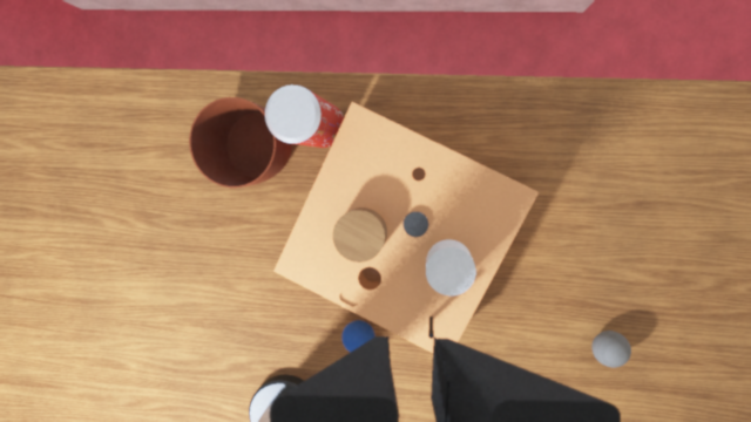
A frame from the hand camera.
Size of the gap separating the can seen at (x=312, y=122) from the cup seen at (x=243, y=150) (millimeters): 10
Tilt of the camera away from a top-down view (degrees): 9
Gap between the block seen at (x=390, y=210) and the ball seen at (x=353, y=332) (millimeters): 23
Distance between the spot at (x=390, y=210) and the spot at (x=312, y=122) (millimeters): 126
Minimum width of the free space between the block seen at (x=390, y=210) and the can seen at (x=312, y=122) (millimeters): 6
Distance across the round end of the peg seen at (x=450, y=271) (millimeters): 47
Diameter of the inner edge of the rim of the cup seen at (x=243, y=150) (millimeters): 92
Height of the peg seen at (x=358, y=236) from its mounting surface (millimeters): 29
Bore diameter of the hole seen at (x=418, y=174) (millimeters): 14
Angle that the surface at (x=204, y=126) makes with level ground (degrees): 88
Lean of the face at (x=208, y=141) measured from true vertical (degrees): 4
